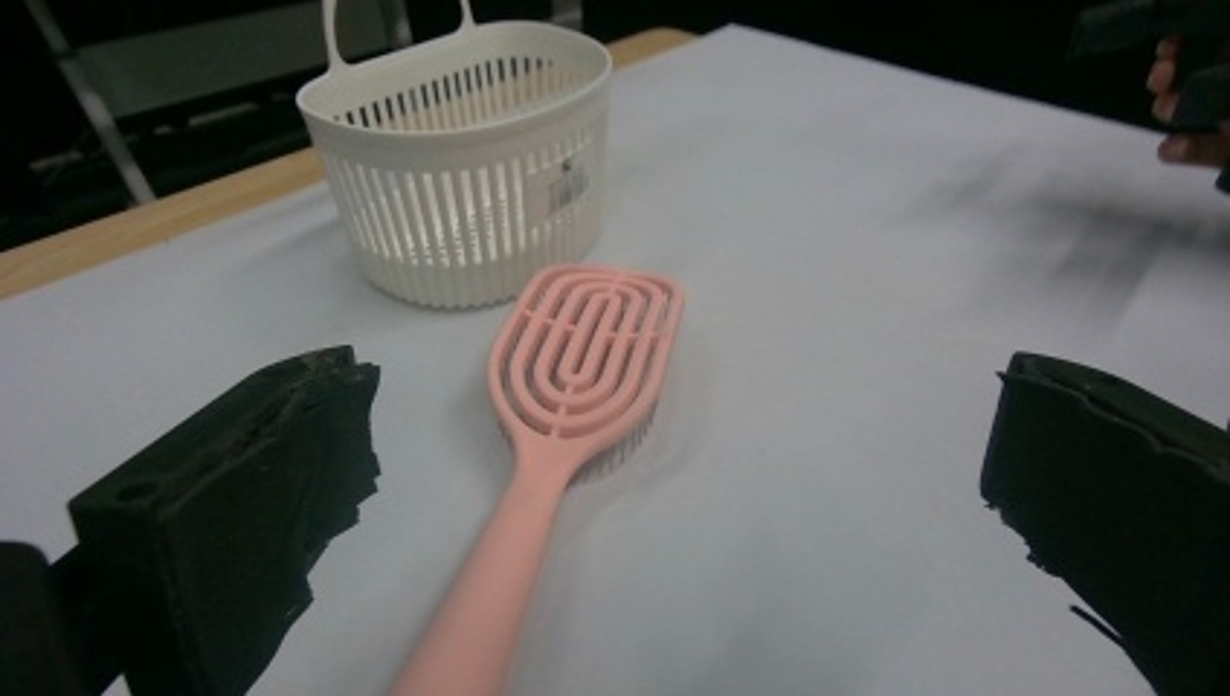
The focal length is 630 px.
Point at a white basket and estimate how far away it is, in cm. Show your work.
Pixel: (500, 207)
Edges: (314, 144), (600, 164)
Size in the image = √((600 − 314)² + (164 − 144)²) = 287 px
Real size ≈ 13.8 cm
Depth = focal length × real size / size in the image = 630 × 13.8 / 287 = 30.3 cm
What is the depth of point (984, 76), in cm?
65.7
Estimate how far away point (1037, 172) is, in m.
0.460
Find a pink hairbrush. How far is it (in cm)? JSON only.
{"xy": [587, 337], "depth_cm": 27.6}
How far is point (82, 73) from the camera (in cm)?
133.5
